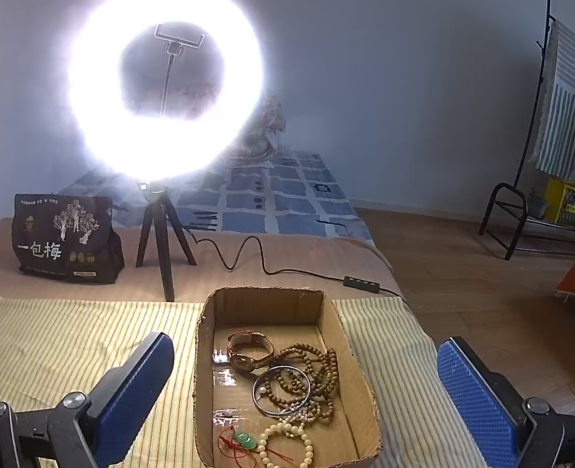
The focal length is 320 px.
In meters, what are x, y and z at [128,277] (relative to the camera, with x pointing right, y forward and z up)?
(-0.297, 0.537, -0.078)

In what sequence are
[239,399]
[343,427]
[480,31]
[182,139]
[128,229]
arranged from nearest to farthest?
[343,427], [239,399], [182,139], [128,229], [480,31]

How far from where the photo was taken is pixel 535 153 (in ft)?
4.62

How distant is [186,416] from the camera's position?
0.31m

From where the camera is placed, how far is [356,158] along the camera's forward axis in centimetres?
179.3

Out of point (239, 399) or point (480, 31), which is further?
point (480, 31)

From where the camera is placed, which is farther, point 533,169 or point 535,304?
point 533,169

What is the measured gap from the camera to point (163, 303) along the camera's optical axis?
474 mm

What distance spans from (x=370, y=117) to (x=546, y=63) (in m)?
1.18

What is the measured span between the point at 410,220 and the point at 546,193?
998mm

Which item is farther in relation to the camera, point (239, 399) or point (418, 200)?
point (418, 200)

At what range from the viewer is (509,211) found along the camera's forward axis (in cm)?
154.9

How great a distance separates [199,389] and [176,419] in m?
0.06

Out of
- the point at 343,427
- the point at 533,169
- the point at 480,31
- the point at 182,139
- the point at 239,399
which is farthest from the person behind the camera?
the point at 533,169

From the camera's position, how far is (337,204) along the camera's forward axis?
3.355ft

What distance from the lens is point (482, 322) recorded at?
40.12 inches

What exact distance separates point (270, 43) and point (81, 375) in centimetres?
166.0

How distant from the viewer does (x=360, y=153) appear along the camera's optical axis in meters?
1.78

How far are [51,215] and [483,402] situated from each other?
2.074 ft

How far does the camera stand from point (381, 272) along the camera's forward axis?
2.148 feet

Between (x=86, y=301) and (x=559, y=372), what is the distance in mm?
1401

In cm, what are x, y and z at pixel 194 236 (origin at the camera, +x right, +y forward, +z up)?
(-20.9, 69.7, -0.5)

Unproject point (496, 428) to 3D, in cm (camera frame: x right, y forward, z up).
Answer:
(5.5, 6.0, -5.2)
